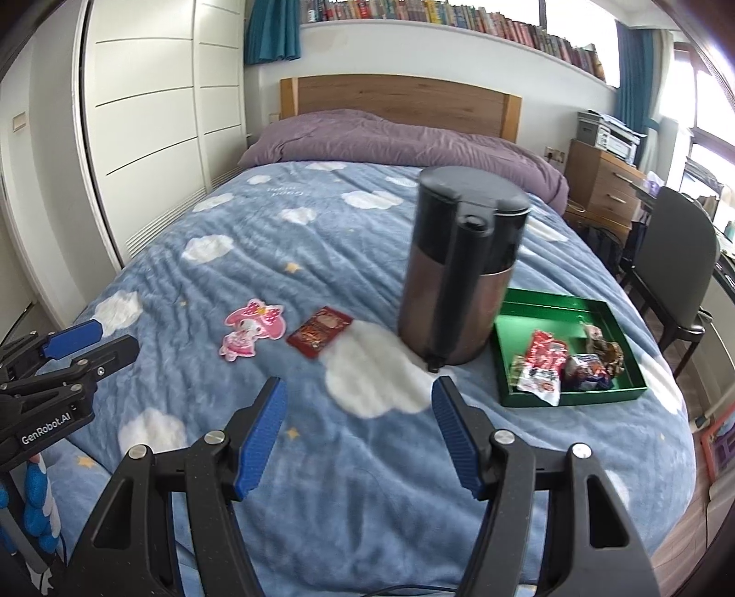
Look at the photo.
How far does the pink cartoon-character packet @ x=253, y=329 lie from the point of view of this shot, in m? Roughly is fine. Return JSON.
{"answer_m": 0.40}

How far does the red-brown packet @ x=320, y=332 lie from the point of view of this shot, in m? Roughly is fine. Return JSON.
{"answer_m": 0.40}

How far does the point at x=243, y=401 lie from the point of view of this shot, in m? Roughly is fine. Return JSON.
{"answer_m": 0.32}

How far does the green tray @ x=574, y=397 lie from the point of view of this shot, in m? Roughly is fine. Return JSON.
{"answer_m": 0.29}

How far does the point at x=374, y=443 lie from the point of view of this shot, in m? Roughly is fine. Return JSON.
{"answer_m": 0.29}

How far does the point at x=117, y=348 lie from the point of view of this shot, in m? Roughly is fine. Return JSON.
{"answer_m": 0.13}

Next, the distance between the pink cartoon-character packet @ x=253, y=329 and the red-brown packet @ x=320, y=332. Answer in m. Roughly is fine. Return JSON.
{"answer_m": 0.10}

